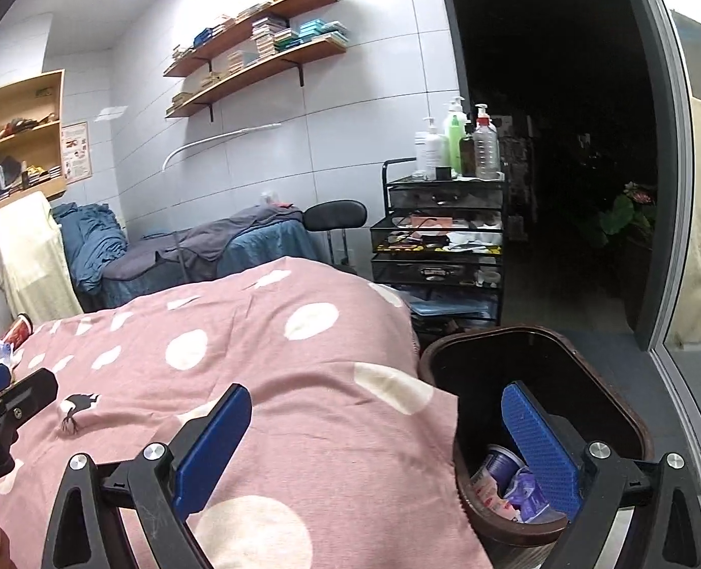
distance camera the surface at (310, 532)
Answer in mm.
132 millimeters

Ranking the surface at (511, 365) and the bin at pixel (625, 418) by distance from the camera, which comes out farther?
the surface at (511, 365)

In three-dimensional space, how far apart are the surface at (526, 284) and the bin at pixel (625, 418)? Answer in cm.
209.1 centimeters

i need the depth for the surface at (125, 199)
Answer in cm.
239.6 centimeters

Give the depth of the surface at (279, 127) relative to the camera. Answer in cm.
146.6 centimeters

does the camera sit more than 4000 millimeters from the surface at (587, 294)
no

